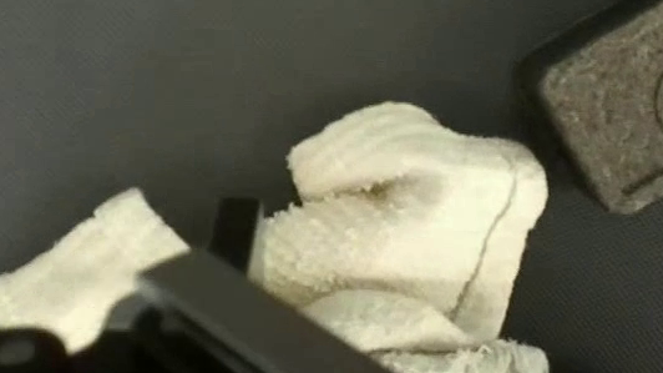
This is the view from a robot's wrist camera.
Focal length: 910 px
### What is the distance between the camera and the point at (95, 180)?
~265 millimetres

### At what distance from the camera does the point at (224, 231) appear?
~142 millimetres

### What's the distance to the point at (657, 58) from the camera position?
~252 millimetres

### I need to know: is the point at (347, 228) over 100 millimetres from the camera? Return a boolean.
true

